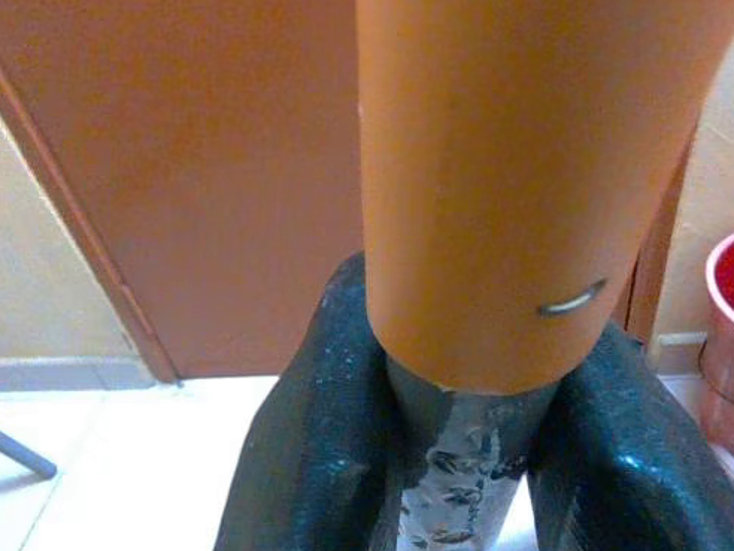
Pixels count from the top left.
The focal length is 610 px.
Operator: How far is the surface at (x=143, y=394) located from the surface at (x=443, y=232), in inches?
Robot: 45.3 in
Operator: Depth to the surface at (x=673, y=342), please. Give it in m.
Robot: 0.891 m
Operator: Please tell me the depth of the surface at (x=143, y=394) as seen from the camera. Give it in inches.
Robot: 43.8 in
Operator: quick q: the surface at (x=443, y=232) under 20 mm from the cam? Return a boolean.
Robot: false
